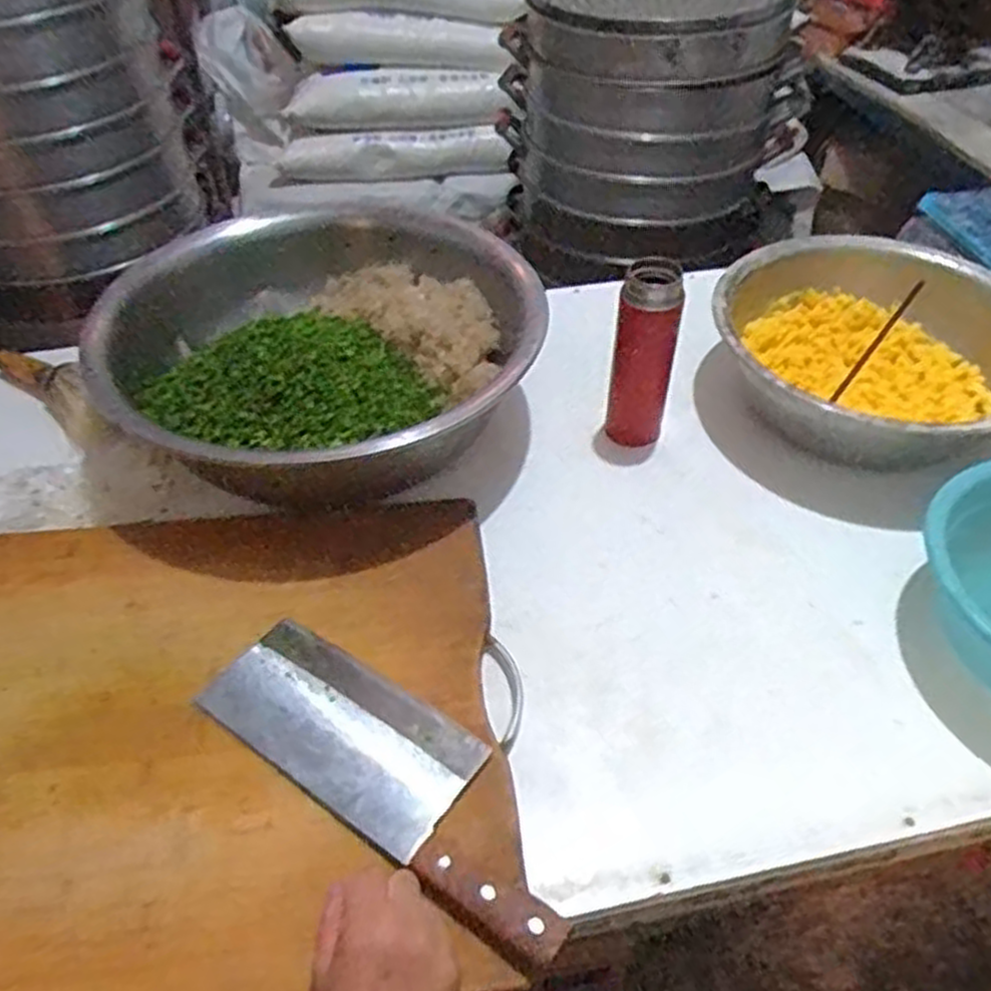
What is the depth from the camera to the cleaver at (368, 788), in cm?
61.5
